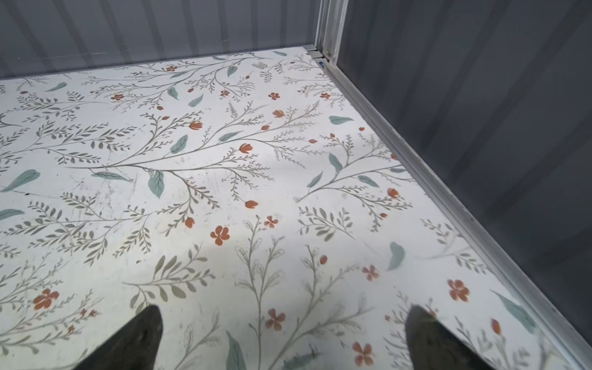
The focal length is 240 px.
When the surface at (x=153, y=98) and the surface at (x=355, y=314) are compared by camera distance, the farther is the surface at (x=153, y=98).
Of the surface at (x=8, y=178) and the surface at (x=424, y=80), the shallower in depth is the surface at (x=8, y=178).
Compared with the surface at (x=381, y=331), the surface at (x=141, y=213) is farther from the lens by 0.040 m.
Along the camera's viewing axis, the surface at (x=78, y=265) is 0.187 m out.
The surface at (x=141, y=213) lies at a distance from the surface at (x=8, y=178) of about 0.146 m.
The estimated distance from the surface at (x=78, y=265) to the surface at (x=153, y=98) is 0.220 m.
